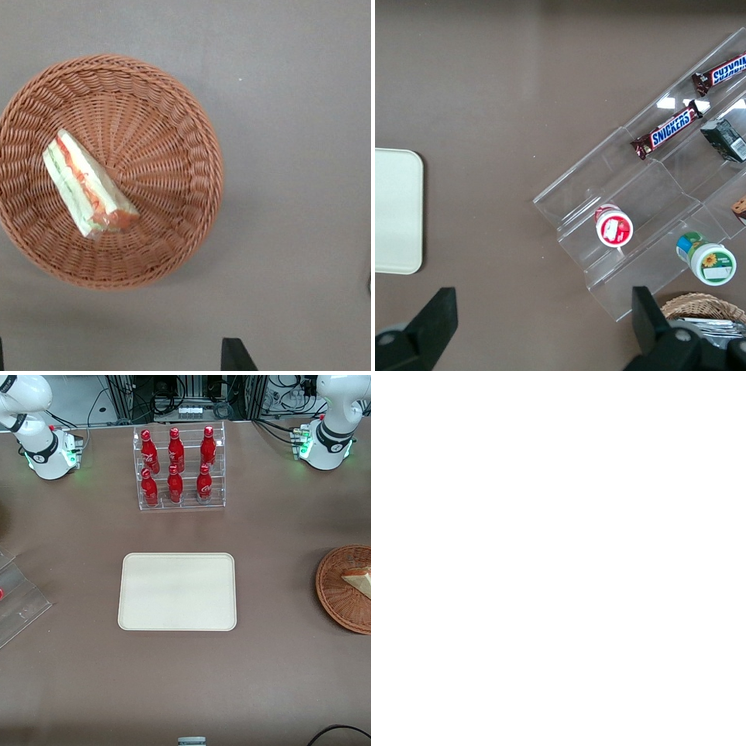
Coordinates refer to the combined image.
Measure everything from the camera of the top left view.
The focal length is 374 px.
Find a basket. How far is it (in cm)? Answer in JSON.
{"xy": [168, 123], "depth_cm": 48.3}
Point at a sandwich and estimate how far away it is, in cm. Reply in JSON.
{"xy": [88, 186], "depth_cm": 41.8}
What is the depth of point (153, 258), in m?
0.510
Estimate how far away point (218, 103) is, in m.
0.483
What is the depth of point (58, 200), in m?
0.513
